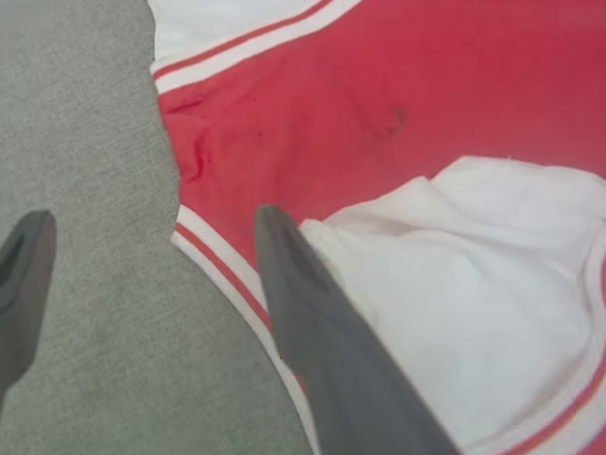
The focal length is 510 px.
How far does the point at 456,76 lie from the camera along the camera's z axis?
0.825 ft

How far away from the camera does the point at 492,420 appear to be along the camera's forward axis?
18.7cm

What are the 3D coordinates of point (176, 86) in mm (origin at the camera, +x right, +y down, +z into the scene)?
(-60, -69, 236)

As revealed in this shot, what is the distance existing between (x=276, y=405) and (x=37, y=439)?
87 millimetres

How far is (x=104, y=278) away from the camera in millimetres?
196

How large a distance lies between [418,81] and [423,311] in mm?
111

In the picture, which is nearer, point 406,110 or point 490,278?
point 490,278

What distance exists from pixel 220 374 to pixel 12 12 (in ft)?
0.832

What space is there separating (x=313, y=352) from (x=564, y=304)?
150mm

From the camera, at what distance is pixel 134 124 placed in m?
0.231

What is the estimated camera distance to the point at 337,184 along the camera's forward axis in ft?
0.722

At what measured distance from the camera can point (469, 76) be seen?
0.252 m

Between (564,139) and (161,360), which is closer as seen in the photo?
(161,360)

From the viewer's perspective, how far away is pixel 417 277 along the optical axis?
20.3cm

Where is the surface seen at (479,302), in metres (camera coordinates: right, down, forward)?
(0.061, 0.026, 0.200)

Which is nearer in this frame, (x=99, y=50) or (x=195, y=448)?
(x=195, y=448)

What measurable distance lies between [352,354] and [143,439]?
0.420 ft

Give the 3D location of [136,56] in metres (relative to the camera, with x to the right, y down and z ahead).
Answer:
(-0.087, -0.092, 0.252)

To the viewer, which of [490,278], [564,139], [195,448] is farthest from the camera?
[564,139]

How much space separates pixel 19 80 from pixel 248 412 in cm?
20.6

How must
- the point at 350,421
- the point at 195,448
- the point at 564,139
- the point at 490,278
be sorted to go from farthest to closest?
the point at 564,139 → the point at 490,278 → the point at 195,448 → the point at 350,421

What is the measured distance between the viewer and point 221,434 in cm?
17.9

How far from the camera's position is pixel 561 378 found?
0.638ft
